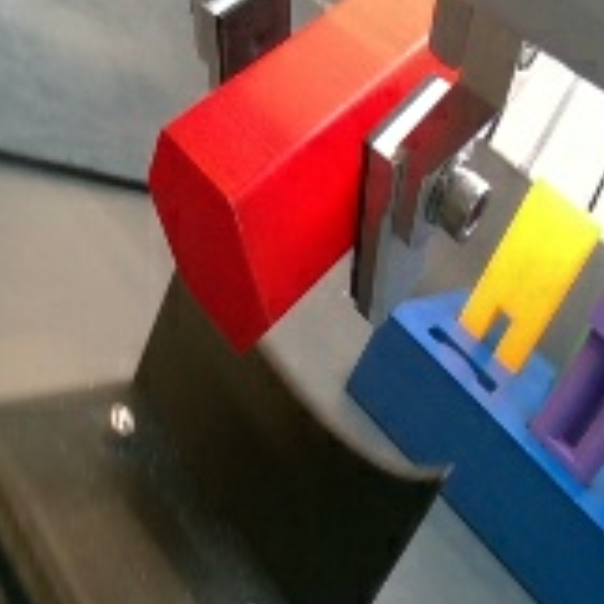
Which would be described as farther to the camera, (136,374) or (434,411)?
(434,411)

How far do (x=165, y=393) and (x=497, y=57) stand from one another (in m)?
0.17

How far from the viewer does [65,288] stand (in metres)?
0.28

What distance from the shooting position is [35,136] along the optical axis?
33.9 centimetres

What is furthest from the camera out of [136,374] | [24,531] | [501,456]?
[501,456]

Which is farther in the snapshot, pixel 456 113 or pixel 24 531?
pixel 24 531

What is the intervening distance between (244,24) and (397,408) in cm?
25.6

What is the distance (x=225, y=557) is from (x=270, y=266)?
0.12 metres

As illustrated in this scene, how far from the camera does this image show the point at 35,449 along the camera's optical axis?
0.19 meters

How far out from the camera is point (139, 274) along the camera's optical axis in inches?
12.95

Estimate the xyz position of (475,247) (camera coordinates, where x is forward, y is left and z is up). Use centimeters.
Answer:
(60.5, -17.8, 4.1)

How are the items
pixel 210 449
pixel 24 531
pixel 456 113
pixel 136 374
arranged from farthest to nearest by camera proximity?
pixel 136 374 > pixel 210 449 > pixel 24 531 > pixel 456 113

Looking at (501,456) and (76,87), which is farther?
(76,87)

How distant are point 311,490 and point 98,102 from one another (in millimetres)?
271

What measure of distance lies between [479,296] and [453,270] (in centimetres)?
17.0

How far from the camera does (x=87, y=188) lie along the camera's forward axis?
36.5 centimetres

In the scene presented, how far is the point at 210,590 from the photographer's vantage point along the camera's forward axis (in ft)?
0.62

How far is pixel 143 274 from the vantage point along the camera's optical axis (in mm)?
331

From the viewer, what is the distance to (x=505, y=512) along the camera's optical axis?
335mm

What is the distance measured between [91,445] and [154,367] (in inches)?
1.64

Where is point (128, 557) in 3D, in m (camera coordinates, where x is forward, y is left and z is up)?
(0.180, 0.055, -0.061)

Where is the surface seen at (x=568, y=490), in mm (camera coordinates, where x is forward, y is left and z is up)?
(325, -149, -79)

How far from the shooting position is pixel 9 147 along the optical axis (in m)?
0.32
